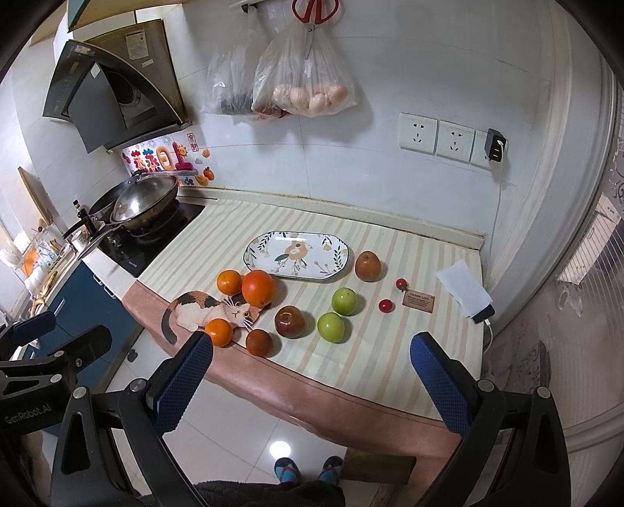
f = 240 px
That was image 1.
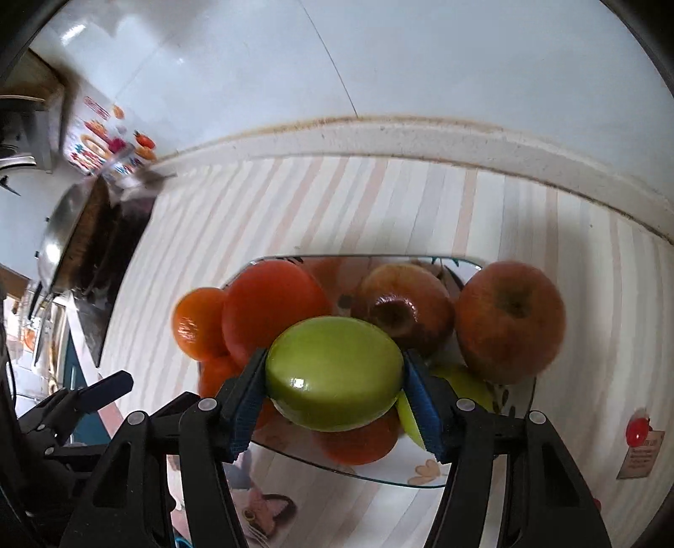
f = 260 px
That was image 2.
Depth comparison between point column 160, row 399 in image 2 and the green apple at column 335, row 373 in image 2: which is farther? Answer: Point column 160, row 399 in image 2.
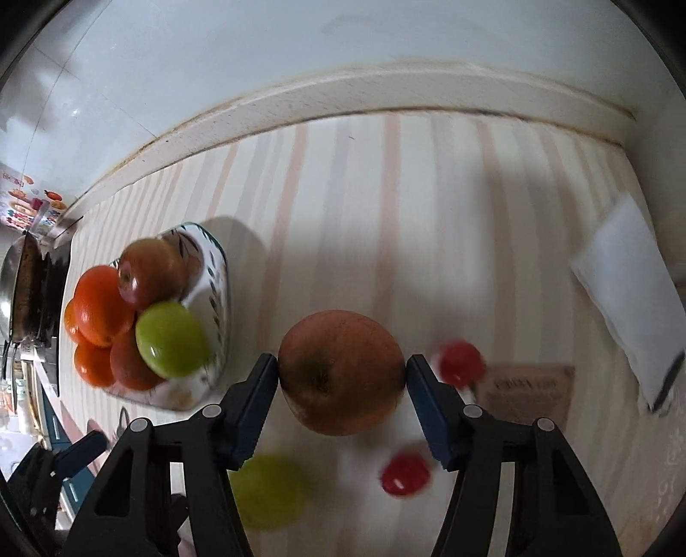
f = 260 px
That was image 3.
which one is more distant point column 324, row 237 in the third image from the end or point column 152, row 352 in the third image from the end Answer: Point column 152, row 352 in the third image from the end.
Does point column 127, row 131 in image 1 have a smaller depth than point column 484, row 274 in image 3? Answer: No.
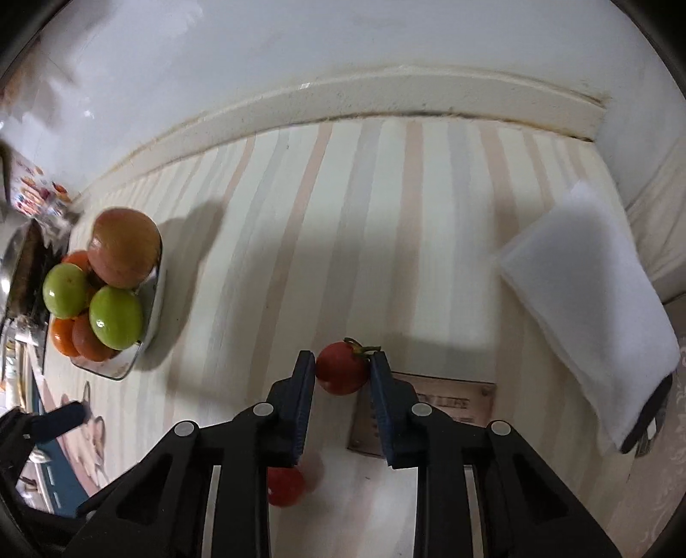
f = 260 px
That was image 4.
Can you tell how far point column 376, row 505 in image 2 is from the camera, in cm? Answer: Approx. 14.8 cm.
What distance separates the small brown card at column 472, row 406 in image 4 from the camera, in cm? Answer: Approx. 11.7 cm.
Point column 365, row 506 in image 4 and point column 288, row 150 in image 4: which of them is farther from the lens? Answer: Point column 288, row 150 in image 4.
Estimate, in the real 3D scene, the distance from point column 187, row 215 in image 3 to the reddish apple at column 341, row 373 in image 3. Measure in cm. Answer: Approx. 24.2 cm.
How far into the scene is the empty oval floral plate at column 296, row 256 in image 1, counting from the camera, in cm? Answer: Approx. 64.3 cm.
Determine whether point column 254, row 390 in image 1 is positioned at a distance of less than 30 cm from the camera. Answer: No.
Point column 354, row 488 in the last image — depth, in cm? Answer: Approx. 11.8 cm.
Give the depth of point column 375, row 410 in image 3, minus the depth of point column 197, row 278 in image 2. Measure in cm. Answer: -19.6 cm.
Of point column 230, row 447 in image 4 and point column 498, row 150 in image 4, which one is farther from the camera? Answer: Point column 498, row 150 in image 4.
